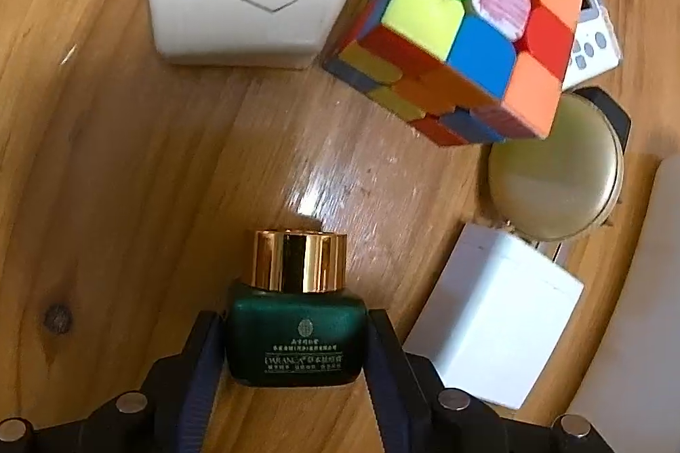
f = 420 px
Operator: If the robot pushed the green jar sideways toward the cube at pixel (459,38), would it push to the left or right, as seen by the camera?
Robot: right
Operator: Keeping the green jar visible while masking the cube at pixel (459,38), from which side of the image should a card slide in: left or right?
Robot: right
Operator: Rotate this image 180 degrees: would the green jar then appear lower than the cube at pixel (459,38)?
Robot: no
